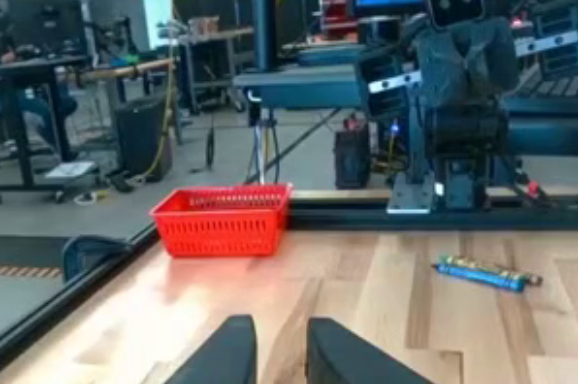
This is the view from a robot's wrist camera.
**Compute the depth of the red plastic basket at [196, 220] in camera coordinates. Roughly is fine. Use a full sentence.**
The depth at the red plastic basket at [196, 220] is 28 inches.

